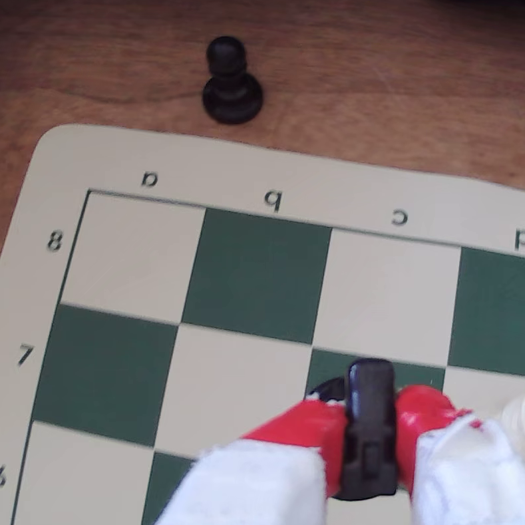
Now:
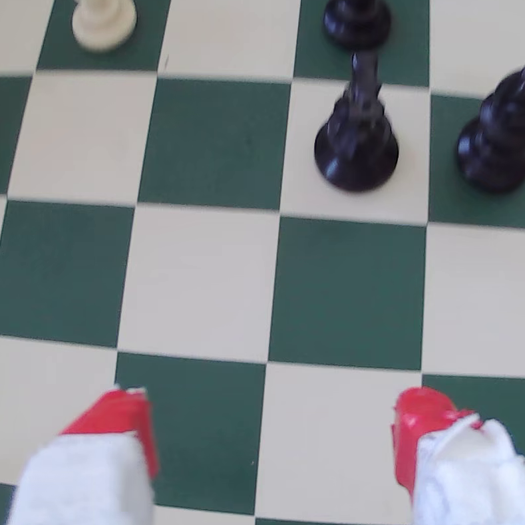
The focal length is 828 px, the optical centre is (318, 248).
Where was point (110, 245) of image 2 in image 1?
out of view
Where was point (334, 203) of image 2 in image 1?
out of view
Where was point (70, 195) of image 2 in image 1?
out of view
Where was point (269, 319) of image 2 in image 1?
out of view
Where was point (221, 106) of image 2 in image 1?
out of view
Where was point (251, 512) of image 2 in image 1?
out of view
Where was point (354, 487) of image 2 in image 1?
out of view
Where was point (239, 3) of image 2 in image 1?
out of view
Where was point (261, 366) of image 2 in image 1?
out of view
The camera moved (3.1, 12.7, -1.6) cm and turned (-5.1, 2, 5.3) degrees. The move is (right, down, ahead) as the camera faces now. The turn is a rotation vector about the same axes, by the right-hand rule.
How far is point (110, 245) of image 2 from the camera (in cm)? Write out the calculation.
In image 1: out of view, so can't triangulate
Depth: about 20.7 cm
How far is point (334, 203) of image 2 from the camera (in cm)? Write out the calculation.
In image 1: out of view, so can't triangulate
Depth: about 21.0 cm
